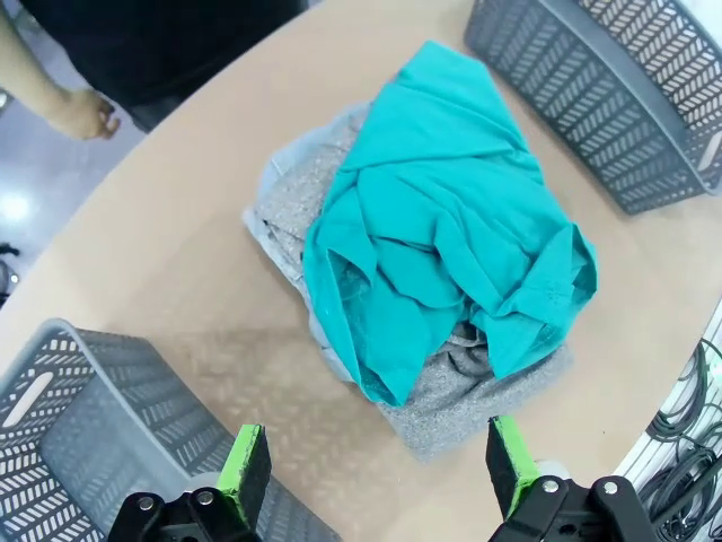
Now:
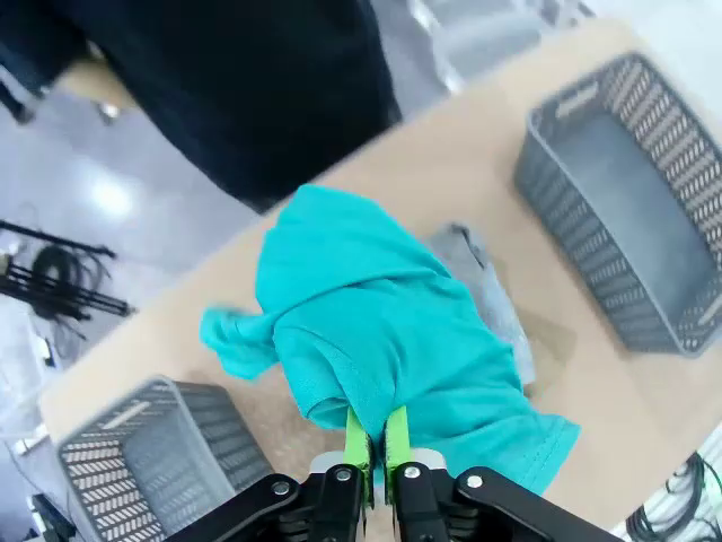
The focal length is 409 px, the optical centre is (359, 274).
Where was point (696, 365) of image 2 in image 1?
[690, 227]
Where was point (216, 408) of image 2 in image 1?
[140, 362]
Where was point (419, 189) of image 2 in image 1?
[356, 55]
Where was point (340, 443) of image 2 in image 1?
[312, 379]
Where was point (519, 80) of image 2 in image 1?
out of view
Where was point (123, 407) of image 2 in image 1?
[17, 384]
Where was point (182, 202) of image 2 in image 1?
[79, 179]
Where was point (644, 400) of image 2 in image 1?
[651, 267]
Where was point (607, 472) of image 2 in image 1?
[632, 354]
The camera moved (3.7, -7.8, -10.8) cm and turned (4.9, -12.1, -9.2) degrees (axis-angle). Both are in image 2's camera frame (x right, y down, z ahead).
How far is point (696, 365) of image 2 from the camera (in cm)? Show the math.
Same point in image 1: (690, 227)
Lens distortion: too large to triangulate
Depth ~ 40.1 cm
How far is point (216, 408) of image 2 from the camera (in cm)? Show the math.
Same point in image 1: (140, 362)
Lens distortion: too large to triangulate
Depth ~ 41.6 cm
